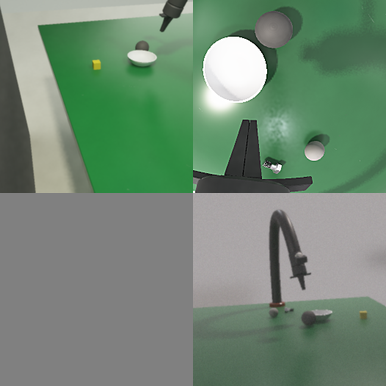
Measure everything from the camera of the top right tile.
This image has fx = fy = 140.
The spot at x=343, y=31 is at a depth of 22.2 centimeters.
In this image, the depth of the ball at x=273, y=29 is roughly 16.2 centimeters.
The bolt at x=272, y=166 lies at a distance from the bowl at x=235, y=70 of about 22.8 centimeters.
